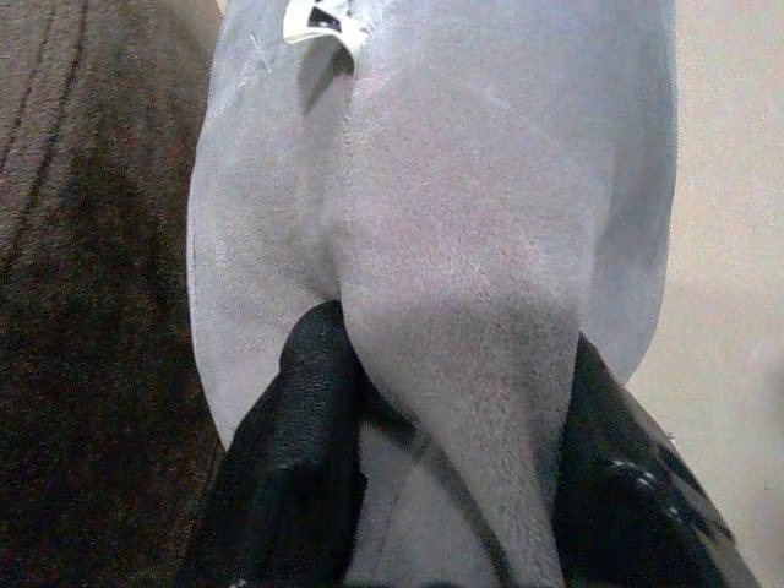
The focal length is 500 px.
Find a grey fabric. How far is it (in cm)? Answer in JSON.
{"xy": [467, 183], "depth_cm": 6.9}
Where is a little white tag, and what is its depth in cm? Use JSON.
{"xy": [309, 18], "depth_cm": 8.2}
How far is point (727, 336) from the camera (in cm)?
38.3
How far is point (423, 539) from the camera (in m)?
0.07
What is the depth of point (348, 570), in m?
0.07
